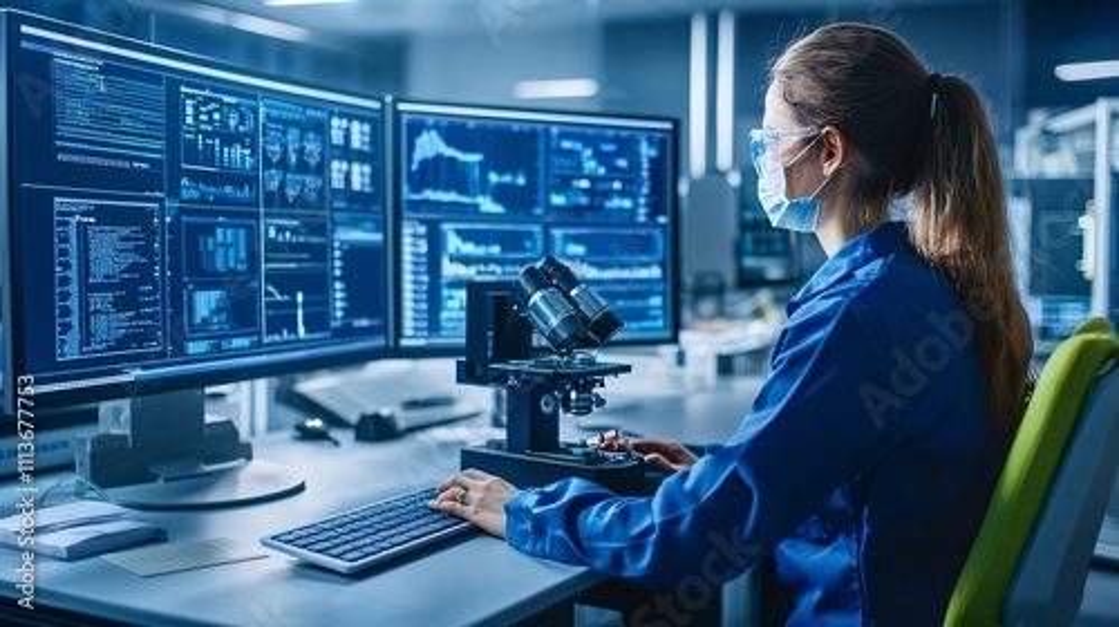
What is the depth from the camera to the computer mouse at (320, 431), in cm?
178.9
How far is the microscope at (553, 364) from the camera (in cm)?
130.5
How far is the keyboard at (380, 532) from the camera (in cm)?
110.2
